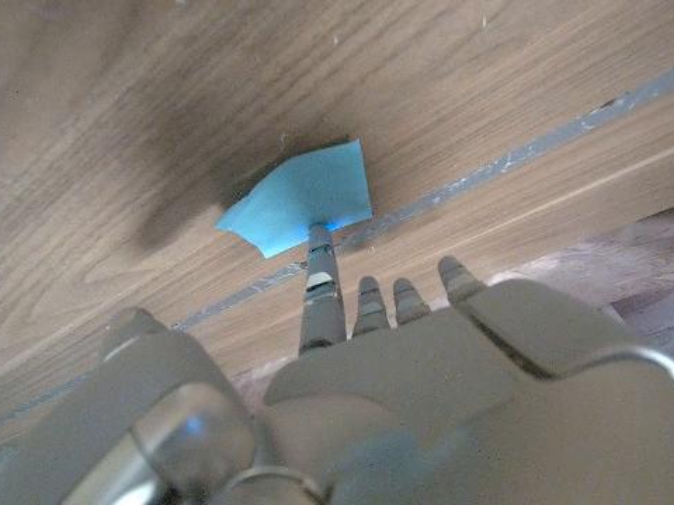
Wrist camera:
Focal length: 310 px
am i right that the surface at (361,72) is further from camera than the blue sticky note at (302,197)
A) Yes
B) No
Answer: B) No
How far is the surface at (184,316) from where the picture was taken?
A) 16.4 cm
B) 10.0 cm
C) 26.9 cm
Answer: C) 26.9 cm
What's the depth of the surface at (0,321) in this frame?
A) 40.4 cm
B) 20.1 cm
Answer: B) 20.1 cm
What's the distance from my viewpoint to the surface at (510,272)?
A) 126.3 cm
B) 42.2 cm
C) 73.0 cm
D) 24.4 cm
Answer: B) 42.2 cm
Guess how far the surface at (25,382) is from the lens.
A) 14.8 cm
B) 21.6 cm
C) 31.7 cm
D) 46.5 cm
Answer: C) 31.7 cm
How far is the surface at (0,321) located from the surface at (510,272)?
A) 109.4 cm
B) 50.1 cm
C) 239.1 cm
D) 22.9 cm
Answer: B) 50.1 cm
